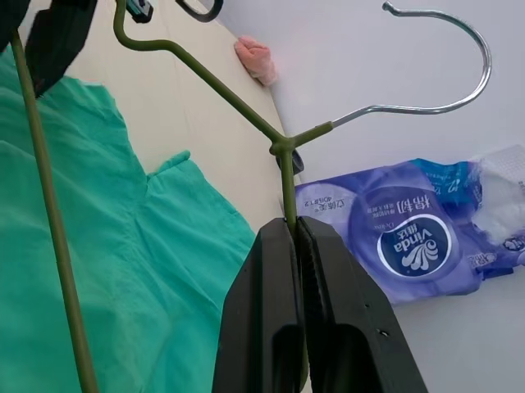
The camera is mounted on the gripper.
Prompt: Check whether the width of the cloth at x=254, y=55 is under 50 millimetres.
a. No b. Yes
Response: a

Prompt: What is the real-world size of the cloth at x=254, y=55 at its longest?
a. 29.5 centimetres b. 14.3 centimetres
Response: b

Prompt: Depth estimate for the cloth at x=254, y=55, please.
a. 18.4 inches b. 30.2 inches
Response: b

